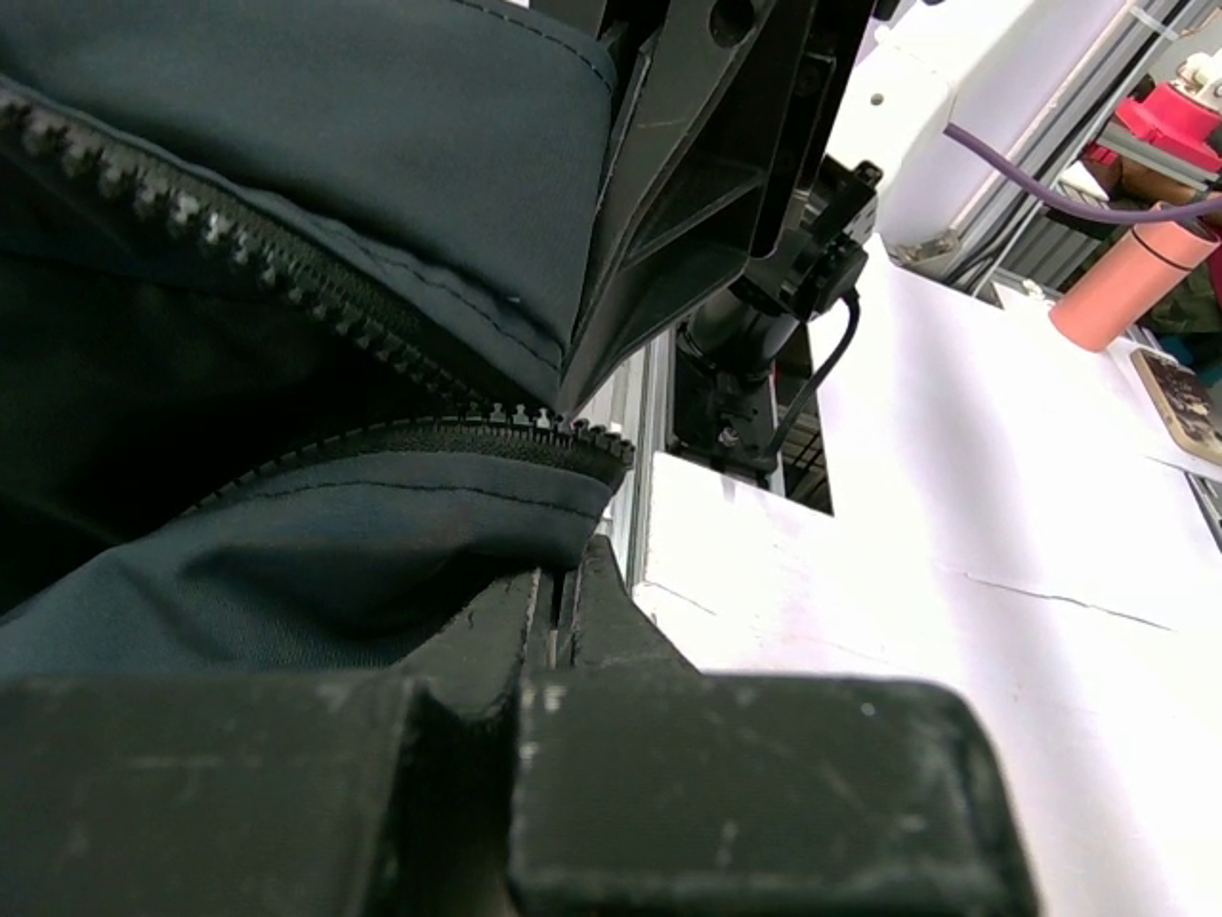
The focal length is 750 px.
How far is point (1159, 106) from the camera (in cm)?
120.1
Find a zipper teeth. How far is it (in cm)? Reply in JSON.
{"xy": [201, 214], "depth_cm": 9.7}
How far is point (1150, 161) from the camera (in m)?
1.212
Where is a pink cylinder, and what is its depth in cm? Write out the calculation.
Location: (1152, 256)
Endpoints: (1110, 251), (1156, 303)
Span in the image = √((1156 − 1110)² + (303 − 251)²) = 69 px
Physical span ≈ 6.5 cm
Distance = focal length × physical span / span in the image = 750 × 6.5 / 69 = 70.7 cm
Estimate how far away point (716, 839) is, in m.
0.030
